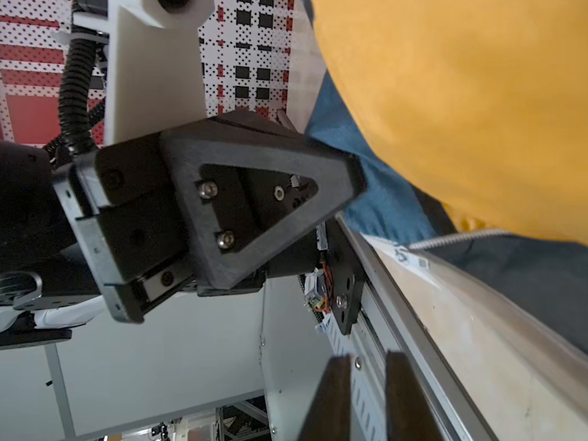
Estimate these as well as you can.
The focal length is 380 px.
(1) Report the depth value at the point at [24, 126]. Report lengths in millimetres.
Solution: About 568 mm from the camera.
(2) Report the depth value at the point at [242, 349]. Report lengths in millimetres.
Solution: About 829 mm from the camera.
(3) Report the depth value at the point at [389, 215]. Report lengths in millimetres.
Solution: About 126 mm from the camera.
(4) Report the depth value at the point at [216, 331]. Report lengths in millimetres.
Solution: About 801 mm from the camera.
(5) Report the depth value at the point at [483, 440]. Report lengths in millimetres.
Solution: About 191 mm from the camera.
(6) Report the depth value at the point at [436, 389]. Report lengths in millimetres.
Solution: About 223 mm from the camera.
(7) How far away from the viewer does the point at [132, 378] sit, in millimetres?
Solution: The camera is 817 mm from the point at [132, 378].
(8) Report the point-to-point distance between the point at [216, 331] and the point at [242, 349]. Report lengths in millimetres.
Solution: Approximately 69 mm.
